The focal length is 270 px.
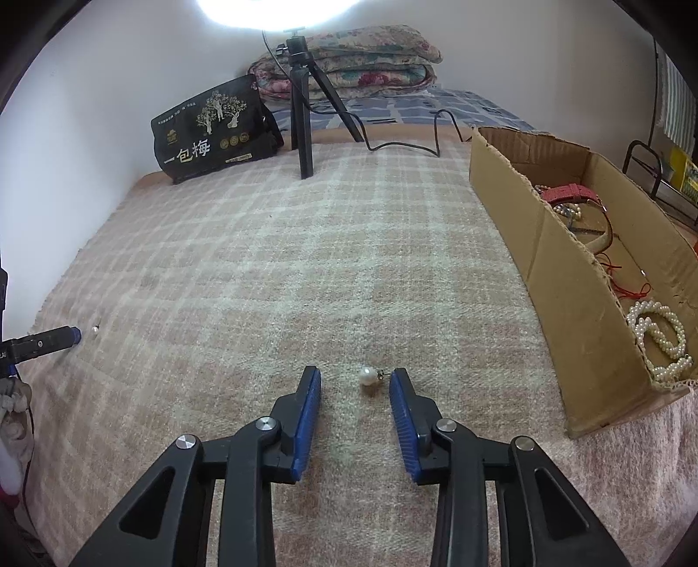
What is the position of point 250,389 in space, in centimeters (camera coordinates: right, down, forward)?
(-5.4, 4.6, 13.1)

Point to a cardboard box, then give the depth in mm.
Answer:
[545, 244], 113 mm

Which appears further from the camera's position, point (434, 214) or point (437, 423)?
point (434, 214)

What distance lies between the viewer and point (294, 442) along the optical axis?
7.0 cm

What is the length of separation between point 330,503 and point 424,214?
0.688 ft

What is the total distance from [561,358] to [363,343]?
10.8 centimetres

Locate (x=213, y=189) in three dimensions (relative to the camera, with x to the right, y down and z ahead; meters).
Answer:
(-0.195, -0.161, 0.322)

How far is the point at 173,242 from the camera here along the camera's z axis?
0.804ft

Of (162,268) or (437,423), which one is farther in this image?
(162,268)

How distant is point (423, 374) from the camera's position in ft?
0.409

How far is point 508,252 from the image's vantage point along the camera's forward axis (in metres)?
0.170

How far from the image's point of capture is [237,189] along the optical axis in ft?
0.992

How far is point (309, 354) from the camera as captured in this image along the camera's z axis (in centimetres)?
14.1

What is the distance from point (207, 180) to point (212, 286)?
0.286m

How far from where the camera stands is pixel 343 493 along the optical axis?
94 millimetres

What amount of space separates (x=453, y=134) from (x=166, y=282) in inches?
17.91

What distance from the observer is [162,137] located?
0.332 m

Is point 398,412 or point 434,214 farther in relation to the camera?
point 434,214
